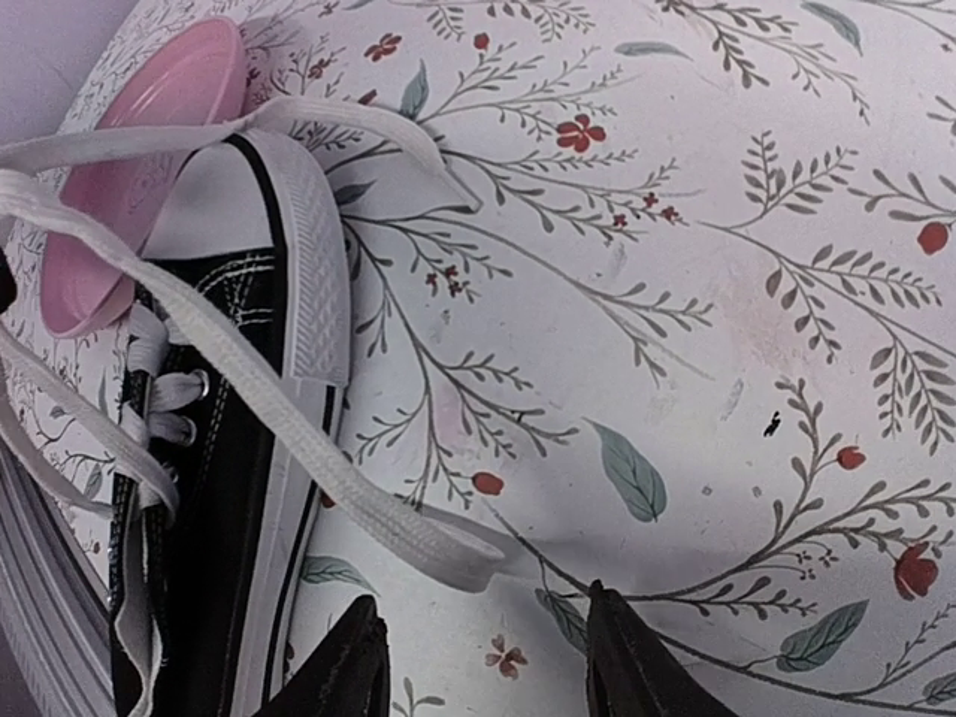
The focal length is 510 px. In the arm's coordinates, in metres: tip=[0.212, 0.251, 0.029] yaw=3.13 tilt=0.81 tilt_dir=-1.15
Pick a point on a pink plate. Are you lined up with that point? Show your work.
Pink plate: at (190, 82)
Spot straight below the gripper: (522, 596)
Error right in the image ~ -0.190 m
Error up in the image ~ 0.252 m
Image right, in the arm's axes = (cos(yaw), sin(yaw)) = (cos(3.13), sin(3.13)) = (-1.000, 0.012)
Image up, in the arm's axes = (-sin(yaw), cos(yaw)) = (-0.012, -1.000)
Move = error right * image right + error up * image up = -0.190 * (-1.000, 0.012) + 0.252 * (-0.012, -1.000) = (0.187, -0.254) m
Target = tip + move = (0.212, 0.251) + (0.187, -0.254) = (0.399, -0.003) m
Length of the move = sqrt(0.187**2 + (-0.254)**2) = 0.315 m
Lined up (within 0.02 m)? 0.315 >= 0.02, so no
